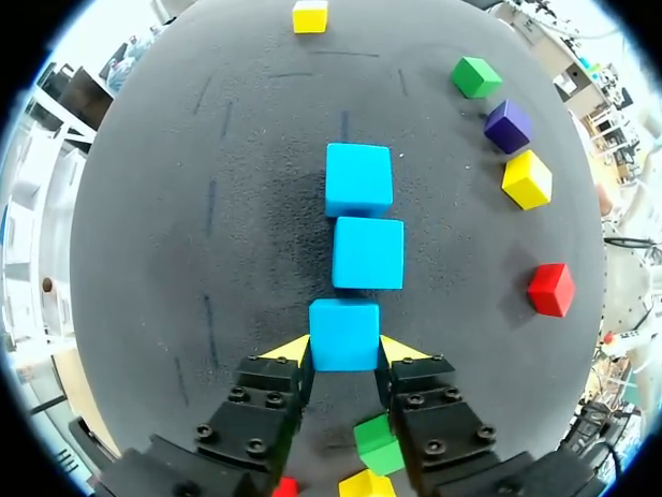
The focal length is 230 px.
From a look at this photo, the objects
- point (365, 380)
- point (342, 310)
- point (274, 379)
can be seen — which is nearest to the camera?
point (274, 379)

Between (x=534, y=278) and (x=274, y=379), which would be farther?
(x=534, y=278)

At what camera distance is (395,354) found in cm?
8.0

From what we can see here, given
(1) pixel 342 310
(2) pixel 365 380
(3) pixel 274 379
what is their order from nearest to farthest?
1. (3) pixel 274 379
2. (1) pixel 342 310
3. (2) pixel 365 380

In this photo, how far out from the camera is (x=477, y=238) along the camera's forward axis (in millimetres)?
125

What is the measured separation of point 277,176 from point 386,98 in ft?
0.319

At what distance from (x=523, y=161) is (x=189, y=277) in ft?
0.780

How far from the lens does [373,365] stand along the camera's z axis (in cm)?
8.9

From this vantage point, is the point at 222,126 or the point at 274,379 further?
the point at 222,126

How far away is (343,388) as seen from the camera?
0.114 m

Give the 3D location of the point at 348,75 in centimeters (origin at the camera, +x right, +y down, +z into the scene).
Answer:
(1.1, -13.2, 13.5)

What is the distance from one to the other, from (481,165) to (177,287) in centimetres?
22.3

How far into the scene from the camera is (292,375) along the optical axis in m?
0.069

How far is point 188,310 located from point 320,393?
0.094 m

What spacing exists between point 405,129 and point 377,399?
0.575 ft

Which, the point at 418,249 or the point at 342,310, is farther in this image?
the point at 418,249

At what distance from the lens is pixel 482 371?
116 millimetres

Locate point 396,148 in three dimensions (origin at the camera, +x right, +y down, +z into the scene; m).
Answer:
(0.041, -0.064, 0.129)

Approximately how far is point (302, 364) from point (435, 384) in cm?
5.0

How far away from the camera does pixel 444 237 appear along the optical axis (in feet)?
0.409

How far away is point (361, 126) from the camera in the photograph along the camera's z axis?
13.0cm

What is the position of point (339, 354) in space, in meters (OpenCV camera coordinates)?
(0.003, 0.046, 0.090)

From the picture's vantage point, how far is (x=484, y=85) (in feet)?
0.378
